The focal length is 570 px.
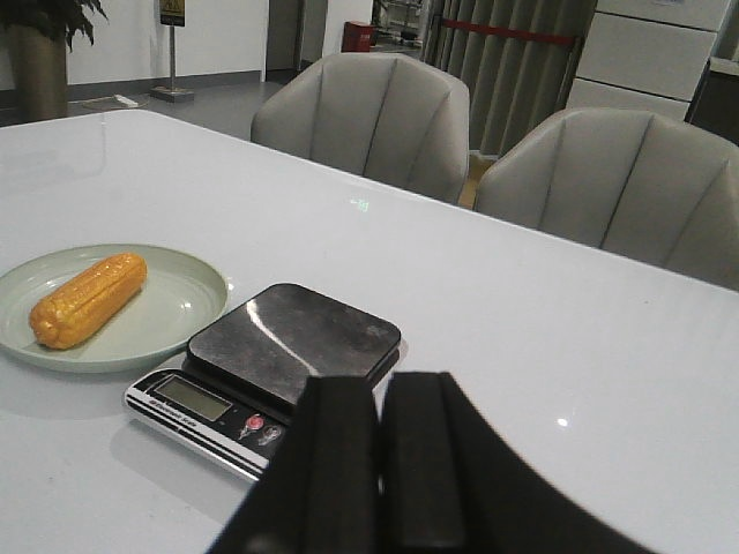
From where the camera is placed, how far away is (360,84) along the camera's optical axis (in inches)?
49.12

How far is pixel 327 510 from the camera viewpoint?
0.07m

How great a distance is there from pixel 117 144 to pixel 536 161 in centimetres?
75.2

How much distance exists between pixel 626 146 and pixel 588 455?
798mm

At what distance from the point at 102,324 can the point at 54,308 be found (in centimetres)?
5.1

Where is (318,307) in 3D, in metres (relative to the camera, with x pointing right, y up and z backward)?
(-0.043, -0.040, -0.509)

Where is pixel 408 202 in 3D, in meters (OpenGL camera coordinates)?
(0.067, 0.097, -0.902)

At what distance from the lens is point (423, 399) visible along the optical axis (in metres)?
0.10

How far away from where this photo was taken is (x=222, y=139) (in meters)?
1.06

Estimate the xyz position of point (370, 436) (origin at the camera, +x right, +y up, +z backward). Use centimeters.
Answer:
(0.1, -2.8, -9.1)

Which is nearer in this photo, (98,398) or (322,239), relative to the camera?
(98,398)

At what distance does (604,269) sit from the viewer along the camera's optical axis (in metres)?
0.78

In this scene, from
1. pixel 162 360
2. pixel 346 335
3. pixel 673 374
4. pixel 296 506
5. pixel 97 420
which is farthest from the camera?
pixel 673 374

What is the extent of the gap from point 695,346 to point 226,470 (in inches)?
20.44

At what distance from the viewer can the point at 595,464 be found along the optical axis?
0.44 meters

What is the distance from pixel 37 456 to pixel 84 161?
59.5 centimetres

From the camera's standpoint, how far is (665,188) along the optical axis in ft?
3.39

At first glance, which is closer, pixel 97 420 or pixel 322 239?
pixel 97 420

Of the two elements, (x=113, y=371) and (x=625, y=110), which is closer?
(x=113, y=371)

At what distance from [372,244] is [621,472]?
401 mm

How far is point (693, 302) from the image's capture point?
2.391 ft

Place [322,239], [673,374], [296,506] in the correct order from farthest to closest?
[322,239]
[673,374]
[296,506]

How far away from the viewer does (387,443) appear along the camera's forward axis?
0.09 metres
